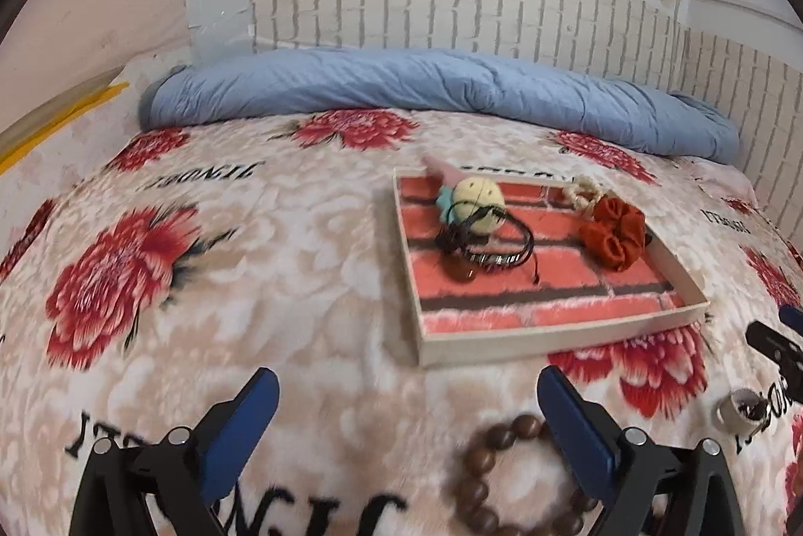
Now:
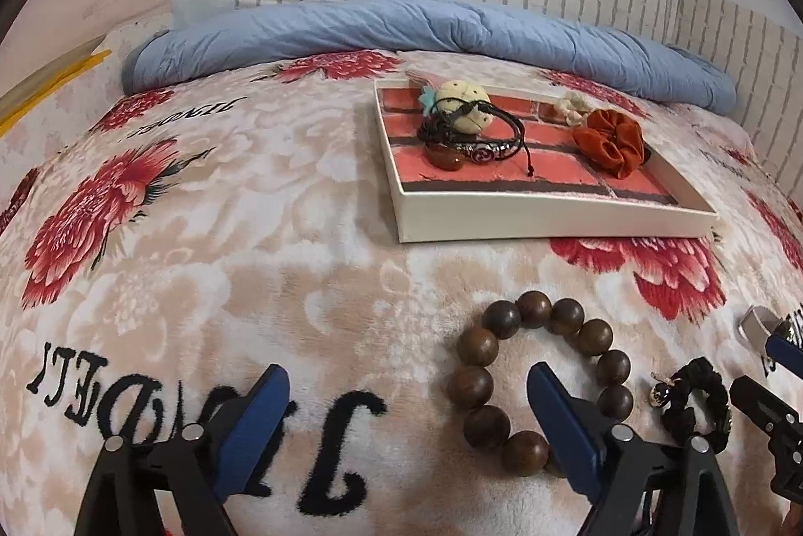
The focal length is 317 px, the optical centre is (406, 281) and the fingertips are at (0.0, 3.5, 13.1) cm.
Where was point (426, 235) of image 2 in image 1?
[441, 360]
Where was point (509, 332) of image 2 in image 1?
[506, 447]
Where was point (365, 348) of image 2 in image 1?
[391, 459]
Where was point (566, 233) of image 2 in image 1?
[563, 348]
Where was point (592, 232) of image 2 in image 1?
[587, 344]
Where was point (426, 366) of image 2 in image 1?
[438, 472]
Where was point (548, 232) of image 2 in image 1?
[547, 350]
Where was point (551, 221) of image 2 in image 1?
[550, 343]
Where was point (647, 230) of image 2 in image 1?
[639, 332]
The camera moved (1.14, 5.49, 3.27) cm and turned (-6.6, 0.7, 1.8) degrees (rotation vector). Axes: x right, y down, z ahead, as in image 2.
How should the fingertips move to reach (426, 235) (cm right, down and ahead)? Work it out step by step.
Match in image 1: (441, 360)
Lens distortion: small
Corrected for the turn = (441, 360) rotated by (6.6, -0.7, -1.8) degrees = (438, 321)
Shift in y = 321 − 235 = 86 px
Pixels from centre = 321 − 281 = 40 px
Depth = (focal length × move down − pixels from centre × move ahead) / shift = (317 × 5.49 − 40 × 3.27) / 86 = (1740.33 − 130.8) / 86 = 1609.53 / 86 = 18.7 cm
Right of the camera = (x − centre x) × depth / focal length = (426 − 406) × 18.7 / 317 = 1.2 cm
Down from the camera = (y − centre y) × depth / focal length = (235 − 281) × 18.7 / 317 = -2.7 cm
Offset = (right, down, depth) − fingertips = (1.2, -2.7, 18.7) − (0.0, 3.5, 13.1) = (1.2, -6.2, 5.6) cm
Would closing now pinch that exact spot? no
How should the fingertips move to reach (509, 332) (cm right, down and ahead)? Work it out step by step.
Match in image 1: (506, 447)
Lens distortion: too large to triangulate
Estimated depth ≈ 14.3 cm
Right of the camera ≈ 4.9 cm
Down from the camera ≈ 2.4 cm
Offset = (right, down, depth) − fingertips = (4.9, 2.4, 14.3) − (0.0, 3.5, 13.1) = (4.9, -1.1, 1.2) cm
Would closing now pinch that exact spot? maybe
